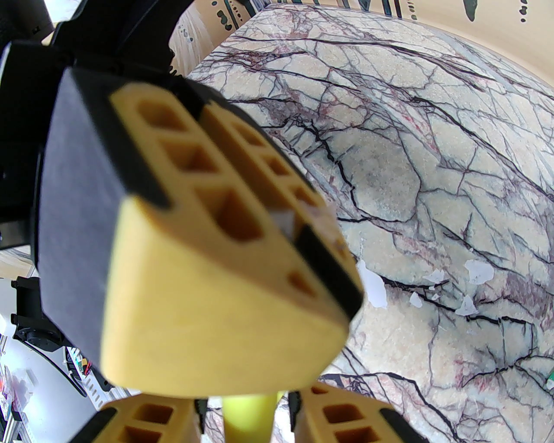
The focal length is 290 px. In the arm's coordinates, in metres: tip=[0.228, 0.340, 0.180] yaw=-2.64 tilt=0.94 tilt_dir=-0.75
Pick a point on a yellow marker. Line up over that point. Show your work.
Yellow marker: pixel (247, 414)
Spot straight below the gripper: (256, 368)
Error right in the image ≈ 0.000 m
Error up in the image ≈ -0.016 m
Image right, in the arm's axes = (cos(yaw), sin(yaw)) = (cos(-2.64), sin(-2.64)) = (-0.877, -0.481)
Image up, in the arm's axes = (-sin(yaw), cos(yaw)) = (0.481, -0.877)
Move = error right * image right + error up * image up = 0.000 * (-0.877, -0.481) + (-0.016) * (0.481, -0.877) = (-0.008, 0.014) m
Target = tip + move = (0.228, 0.340) + (-0.008, 0.014) = (0.220, 0.354) m
Distance to move = sqrt((-0.008)^2 + 0.014^2) = 0.016 m
Lined up before moving (within 0.02 m)? 0.016 < 0.02, so yes
